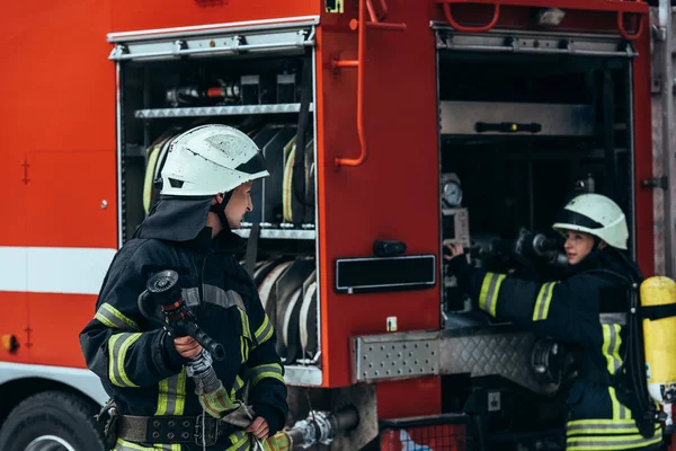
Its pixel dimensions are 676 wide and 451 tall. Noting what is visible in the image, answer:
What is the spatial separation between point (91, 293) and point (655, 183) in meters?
2.68

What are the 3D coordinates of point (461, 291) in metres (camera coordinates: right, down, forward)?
(0.58, 0.31, 8.68)

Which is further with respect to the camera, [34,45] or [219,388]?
[34,45]

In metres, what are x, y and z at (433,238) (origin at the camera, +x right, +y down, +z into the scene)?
(0.40, 0.05, 7.84)

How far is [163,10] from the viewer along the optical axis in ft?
26.7

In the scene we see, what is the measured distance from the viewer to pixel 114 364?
17.6 ft

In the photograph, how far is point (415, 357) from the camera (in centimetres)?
772

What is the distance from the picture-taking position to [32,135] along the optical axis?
891cm

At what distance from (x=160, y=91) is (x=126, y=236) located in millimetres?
764

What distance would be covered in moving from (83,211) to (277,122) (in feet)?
3.26

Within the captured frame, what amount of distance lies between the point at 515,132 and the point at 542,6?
840mm

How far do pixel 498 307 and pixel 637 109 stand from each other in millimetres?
1189

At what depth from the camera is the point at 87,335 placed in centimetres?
552

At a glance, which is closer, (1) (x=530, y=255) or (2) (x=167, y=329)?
(2) (x=167, y=329)

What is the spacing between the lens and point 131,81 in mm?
8515

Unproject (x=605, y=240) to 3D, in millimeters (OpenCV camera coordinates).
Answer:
(1212, 69, 8385)

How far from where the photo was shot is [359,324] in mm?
7582

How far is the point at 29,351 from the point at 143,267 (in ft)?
11.8

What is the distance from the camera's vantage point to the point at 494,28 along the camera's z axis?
8.06 m

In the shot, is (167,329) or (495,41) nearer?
(167,329)

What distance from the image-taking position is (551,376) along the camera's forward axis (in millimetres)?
8487
